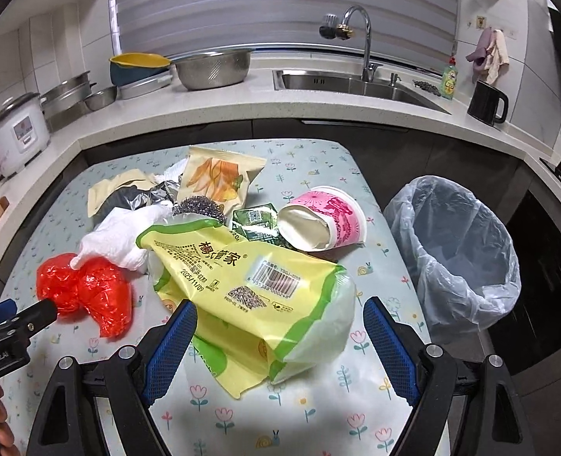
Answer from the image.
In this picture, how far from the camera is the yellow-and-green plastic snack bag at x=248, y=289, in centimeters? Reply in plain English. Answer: In this image, the depth of the yellow-and-green plastic snack bag at x=248, y=289 is roughly 15.1 cm.
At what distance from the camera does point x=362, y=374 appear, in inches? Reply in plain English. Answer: The z-distance from the camera to point x=362, y=374 is 6.7 in.
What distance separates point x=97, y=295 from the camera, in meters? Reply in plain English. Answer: Point x=97, y=295 sits 0.181 m from the camera.
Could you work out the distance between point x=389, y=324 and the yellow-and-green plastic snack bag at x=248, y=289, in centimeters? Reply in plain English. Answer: Measured in 3D, the distance from point x=389, y=324 to the yellow-and-green plastic snack bag at x=248, y=289 is 9.2 cm.
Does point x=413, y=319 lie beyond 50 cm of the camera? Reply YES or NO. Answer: NO
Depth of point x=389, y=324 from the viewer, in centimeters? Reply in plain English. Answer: Relative to the camera, point x=389, y=324 sits at a depth of 8.6 cm.
